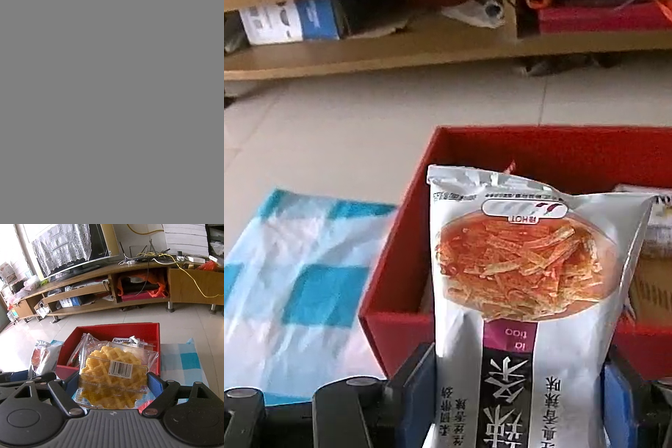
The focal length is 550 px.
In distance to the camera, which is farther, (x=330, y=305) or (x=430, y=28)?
(x=430, y=28)

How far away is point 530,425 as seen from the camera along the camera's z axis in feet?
0.425

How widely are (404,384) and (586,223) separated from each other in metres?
0.064

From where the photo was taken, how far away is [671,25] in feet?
2.697

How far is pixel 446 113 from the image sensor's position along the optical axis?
0.992 meters

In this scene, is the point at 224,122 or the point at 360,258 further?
the point at 224,122

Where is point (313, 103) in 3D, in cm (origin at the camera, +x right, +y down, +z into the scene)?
(-28.4, -24.9, 110.6)

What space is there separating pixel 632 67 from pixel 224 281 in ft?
2.878

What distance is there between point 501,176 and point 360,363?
0.218m

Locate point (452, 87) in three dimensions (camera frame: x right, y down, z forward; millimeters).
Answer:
(4, -266, 1051)

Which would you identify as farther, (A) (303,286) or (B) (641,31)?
(B) (641,31)

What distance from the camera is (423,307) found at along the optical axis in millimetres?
334

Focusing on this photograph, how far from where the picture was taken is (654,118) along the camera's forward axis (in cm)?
88.6

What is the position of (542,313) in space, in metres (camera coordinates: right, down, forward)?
(0.024, 0.023, 0.137)

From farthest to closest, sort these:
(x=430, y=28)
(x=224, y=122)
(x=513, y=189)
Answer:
1. (x=224, y=122)
2. (x=430, y=28)
3. (x=513, y=189)

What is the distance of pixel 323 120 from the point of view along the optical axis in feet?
3.457

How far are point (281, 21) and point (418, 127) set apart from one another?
38.2cm

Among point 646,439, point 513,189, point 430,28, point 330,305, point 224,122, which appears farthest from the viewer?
point 224,122

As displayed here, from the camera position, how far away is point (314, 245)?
424mm

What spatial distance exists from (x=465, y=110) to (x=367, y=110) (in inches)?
7.82

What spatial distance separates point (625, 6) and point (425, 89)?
16.49 inches

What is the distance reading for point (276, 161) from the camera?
38.96 inches

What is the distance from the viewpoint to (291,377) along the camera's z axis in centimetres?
33.5
